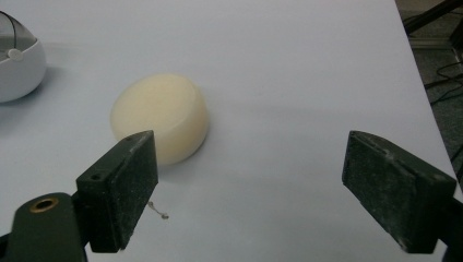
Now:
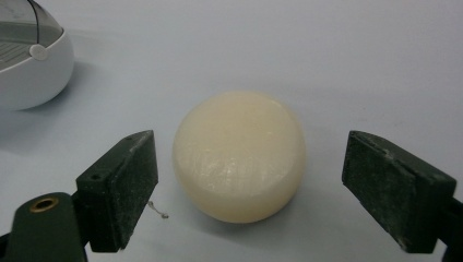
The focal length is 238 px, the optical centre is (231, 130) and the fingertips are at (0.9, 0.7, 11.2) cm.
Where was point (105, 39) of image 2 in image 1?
[74, 48]
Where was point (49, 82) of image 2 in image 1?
[24, 79]
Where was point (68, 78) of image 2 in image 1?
[40, 77]
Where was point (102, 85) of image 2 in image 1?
[69, 83]
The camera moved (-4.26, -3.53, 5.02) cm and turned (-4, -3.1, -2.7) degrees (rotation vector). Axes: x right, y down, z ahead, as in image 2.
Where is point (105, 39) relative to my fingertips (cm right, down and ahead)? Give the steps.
In image 1: (74, 48)
Lens distortion: small
Corrected for the turn = (74, 48) rotated by (4, 3.1, 2.7) degrees = (92, 25)
Parallax in y = 25 - 39 = -14 px
Pixels from centre = 25 - 130 = -105 px
Depth = (focal length · move down - pixels from centre · move ahead) / parallax = (238 · (-3.53) - (-105) · 5.02) / (-14) = (-840.14 - (-527.1)) / (-14) = -313.04 / (-14) = 22.4 cm
Right of the camera = (x - centre x) · depth / focal length = (105 - 231) · 22.4 / 238 = -11.9 cm
Down from the camera = (y - centre y) · depth / focal length = (39 - 130) · 22.4 / 238 = -8.6 cm
From the fingertips = (right, down, depth) - fingertips = (-11.9, -8.6, 22.4) - (0.9, 0.7, 11.2) = (-12.8, -9.3, 11.2) cm
Would the fingertips close on that exact spot? no
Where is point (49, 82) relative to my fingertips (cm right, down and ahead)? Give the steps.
In image 1: (24, 79)
Lens distortion: small
Corrected for the turn = (24, 79) rotated by (4, 3.1, 2.7) degrees = (45, 55)
Parallax in y = 55 - 82 = -27 px
Pixels from centre = 55 - 130 = -75 px
Depth = (focal length · move down - pixels from centre · move ahead) / parallax = (238 · (-3.53) - (-75) · 5.02) / (-27) = (-840.14 - (-376.5)) / (-27) = -463.64 / (-27) = 17.2 cm
Right of the camera ≈ -13.3 cm
Down from the camera ≈ -3.5 cm
From the fingertips = (right, down, depth) - fingertips = (-13.3, -3.5, 17.2) - (0.9, 0.7, 11.2) = (-14.2, -4.2, 6.0) cm
Would the fingertips close on that exact spot? no
